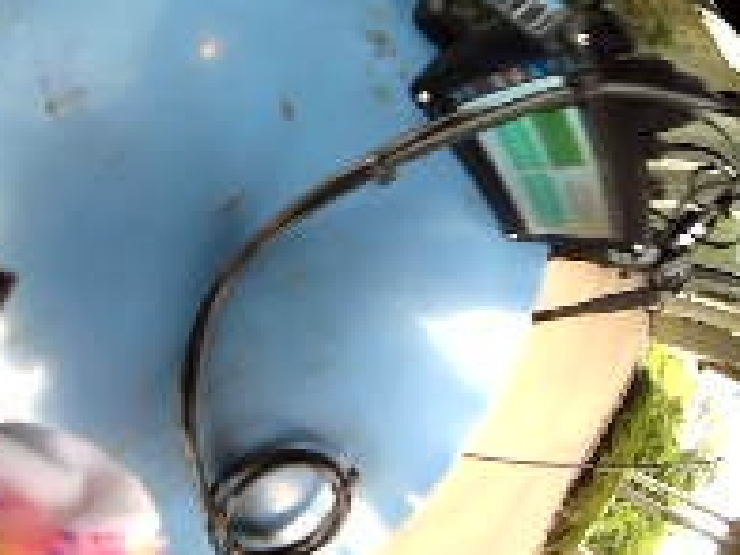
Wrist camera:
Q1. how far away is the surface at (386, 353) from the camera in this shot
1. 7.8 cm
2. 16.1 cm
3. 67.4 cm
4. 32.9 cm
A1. 2

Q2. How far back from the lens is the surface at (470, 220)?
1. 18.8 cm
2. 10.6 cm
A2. 1

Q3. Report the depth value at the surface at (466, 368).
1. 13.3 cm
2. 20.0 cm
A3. 2

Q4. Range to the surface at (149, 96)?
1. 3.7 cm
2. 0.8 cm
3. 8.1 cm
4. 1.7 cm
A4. 3

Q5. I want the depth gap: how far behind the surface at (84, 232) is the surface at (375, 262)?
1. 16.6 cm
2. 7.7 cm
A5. 2

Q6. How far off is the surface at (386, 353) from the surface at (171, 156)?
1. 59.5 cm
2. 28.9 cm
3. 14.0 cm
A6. 3

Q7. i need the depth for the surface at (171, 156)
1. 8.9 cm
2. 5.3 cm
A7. 1

